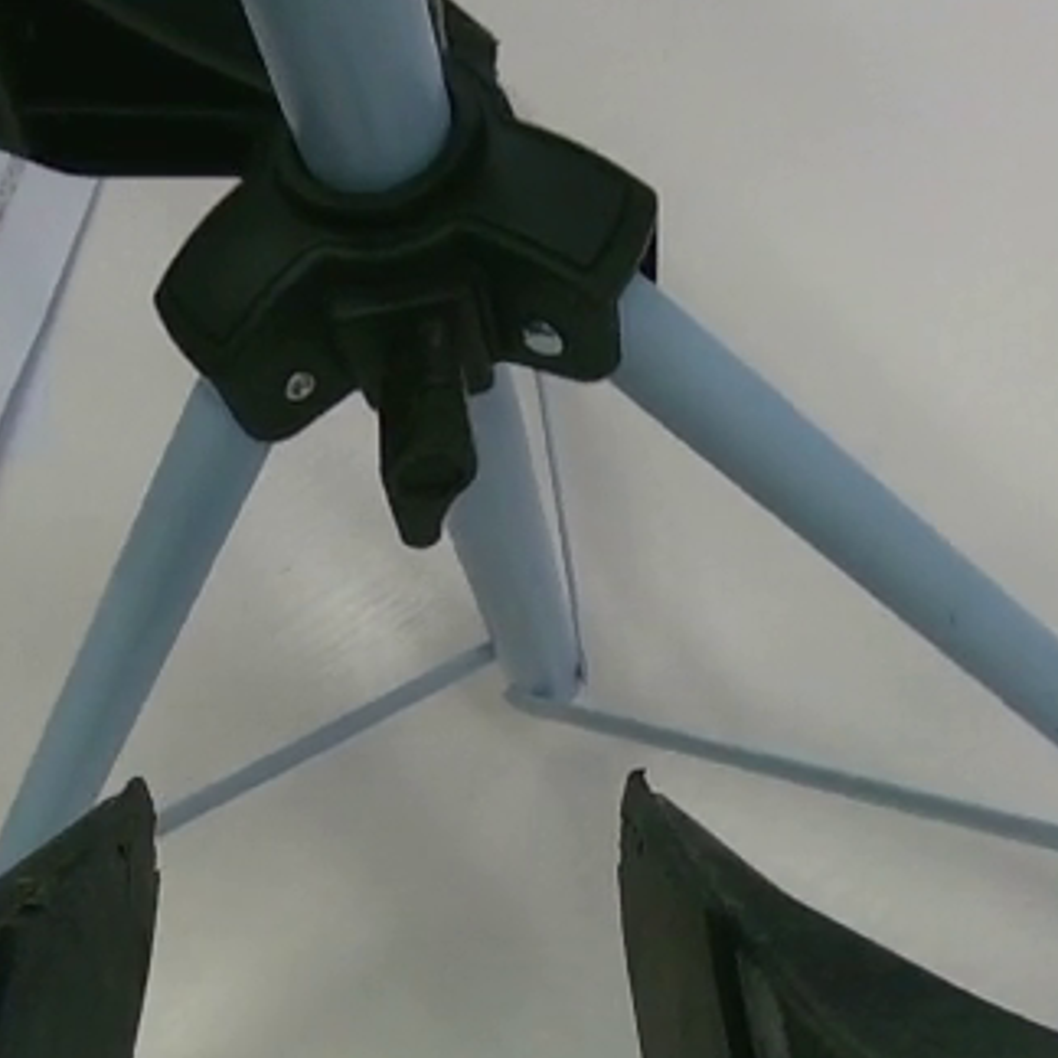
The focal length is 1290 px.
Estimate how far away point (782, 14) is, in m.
0.45
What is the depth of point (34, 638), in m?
0.41
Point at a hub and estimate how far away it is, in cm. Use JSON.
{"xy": [403, 272], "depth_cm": 15.5}
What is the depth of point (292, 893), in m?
0.36
